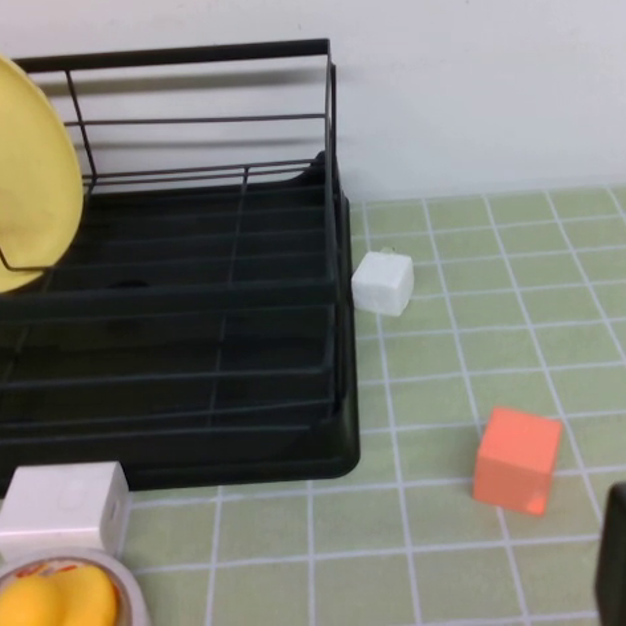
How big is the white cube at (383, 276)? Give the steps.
Physical size ≈ 3.9 cm
Endpoints: (377, 311), (388, 254)
Apparent size = sqrt((388 - 377)^2 + (311 - 254)^2) = 58 px
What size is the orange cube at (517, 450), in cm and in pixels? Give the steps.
Physical size ≈ 4.9 cm
Endpoints: (505, 507), (526, 414)
Apparent size = sqrt((526 - 505)^2 + (507 - 414)^2) = 95 px
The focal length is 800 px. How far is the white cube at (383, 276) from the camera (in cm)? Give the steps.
Depth = focal length * physical size / apparent size = 800 * 3.9 / 58 = 53.8 cm
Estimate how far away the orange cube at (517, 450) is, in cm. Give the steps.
Depth = focal length * physical size / apparent size = 800 * 4.9 / 95 = 41.3 cm
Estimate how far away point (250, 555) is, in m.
0.396
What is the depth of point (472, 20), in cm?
58.0
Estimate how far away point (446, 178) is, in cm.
66.3
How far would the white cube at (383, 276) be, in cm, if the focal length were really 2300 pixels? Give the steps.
Depth = focal length * physical size / apparent size = 2300 * 3.9 / 58 = 154.7 cm
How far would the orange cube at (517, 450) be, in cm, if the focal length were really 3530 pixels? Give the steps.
Depth = focal length * physical size / apparent size = 3530 * 4.9 / 95 = 182.1 cm
